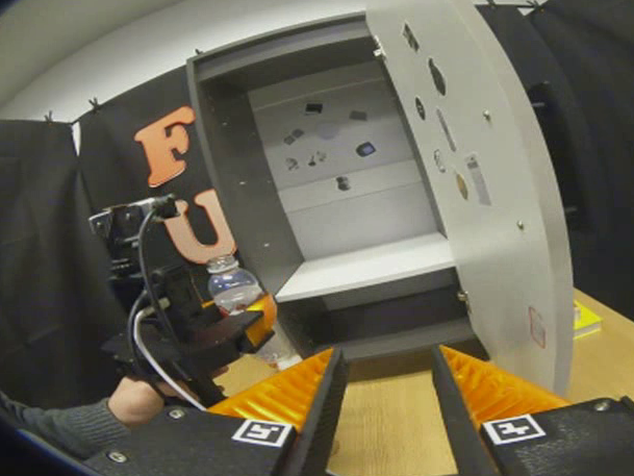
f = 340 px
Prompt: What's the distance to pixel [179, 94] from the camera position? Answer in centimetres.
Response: 108

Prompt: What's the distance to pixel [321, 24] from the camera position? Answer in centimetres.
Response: 58

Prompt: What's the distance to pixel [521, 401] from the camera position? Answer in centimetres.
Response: 8

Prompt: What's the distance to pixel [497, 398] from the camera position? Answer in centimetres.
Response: 9

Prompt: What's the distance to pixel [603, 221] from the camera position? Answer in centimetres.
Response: 84

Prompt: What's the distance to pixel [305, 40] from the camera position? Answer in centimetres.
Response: 59

